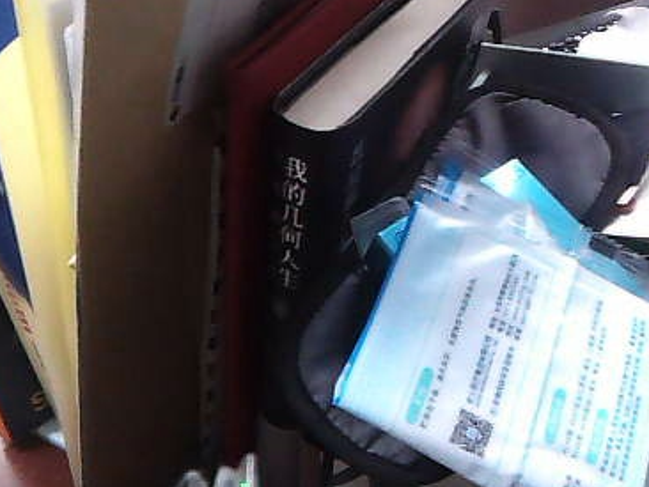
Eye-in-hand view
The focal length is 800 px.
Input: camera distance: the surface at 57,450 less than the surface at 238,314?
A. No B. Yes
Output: A
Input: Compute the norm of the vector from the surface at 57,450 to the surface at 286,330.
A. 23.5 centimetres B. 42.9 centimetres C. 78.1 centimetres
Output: A
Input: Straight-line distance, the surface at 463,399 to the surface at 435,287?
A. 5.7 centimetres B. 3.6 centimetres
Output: B
